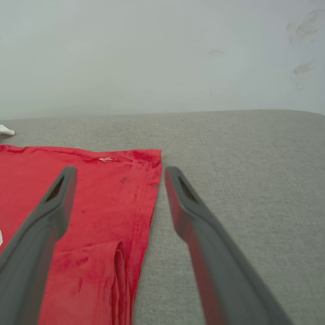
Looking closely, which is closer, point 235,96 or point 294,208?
point 294,208

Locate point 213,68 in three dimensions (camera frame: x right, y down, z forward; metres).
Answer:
(0.124, -0.233, 0.572)

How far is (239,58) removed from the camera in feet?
1.84

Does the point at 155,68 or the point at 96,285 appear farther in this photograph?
the point at 155,68

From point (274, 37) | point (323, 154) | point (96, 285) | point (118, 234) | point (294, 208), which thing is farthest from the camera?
point (274, 37)

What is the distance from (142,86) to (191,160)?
1.159 feet

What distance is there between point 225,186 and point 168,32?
41.1 centimetres

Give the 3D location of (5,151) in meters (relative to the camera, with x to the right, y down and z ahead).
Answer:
(-0.246, -0.019, 0.307)

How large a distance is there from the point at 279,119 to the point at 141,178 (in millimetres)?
288

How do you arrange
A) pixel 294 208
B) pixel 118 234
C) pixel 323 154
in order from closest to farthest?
pixel 118 234 → pixel 294 208 → pixel 323 154

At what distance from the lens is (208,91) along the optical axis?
0.61 meters

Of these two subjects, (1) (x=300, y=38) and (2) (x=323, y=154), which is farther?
(1) (x=300, y=38)

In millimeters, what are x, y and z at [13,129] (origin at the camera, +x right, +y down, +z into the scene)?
(-293, -68, 387)

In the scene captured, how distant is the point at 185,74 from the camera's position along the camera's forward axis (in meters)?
0.58

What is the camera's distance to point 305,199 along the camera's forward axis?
266 mm

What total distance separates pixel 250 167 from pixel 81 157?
0.730 feet

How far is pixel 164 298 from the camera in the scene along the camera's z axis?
6.94 inches

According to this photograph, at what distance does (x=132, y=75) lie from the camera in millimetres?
564

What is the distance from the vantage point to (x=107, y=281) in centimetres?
16.5

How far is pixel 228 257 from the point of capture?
69mm

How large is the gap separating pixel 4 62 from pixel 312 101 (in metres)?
0.82

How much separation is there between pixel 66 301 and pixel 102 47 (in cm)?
53.7

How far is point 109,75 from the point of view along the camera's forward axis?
558mm
